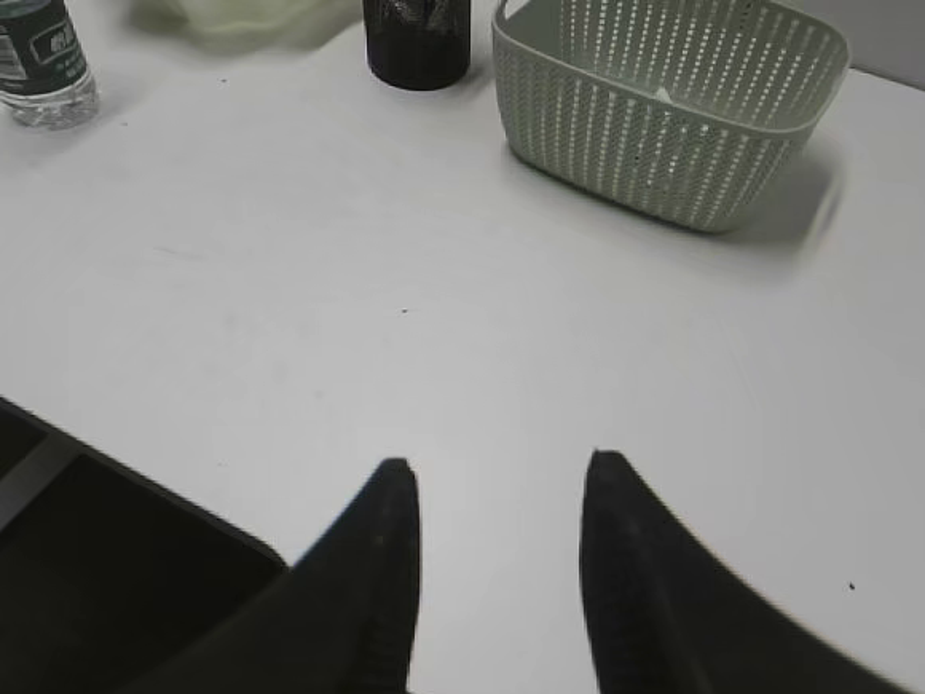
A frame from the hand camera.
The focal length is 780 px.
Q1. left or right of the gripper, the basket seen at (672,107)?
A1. Going by the photo, right.

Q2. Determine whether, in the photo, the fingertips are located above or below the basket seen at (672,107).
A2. In the photo, the fingertips are below the basket seen at (672,107).

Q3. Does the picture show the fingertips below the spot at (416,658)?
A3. No.

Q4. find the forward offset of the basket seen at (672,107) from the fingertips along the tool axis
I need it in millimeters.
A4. Approximately 343 millimeters.

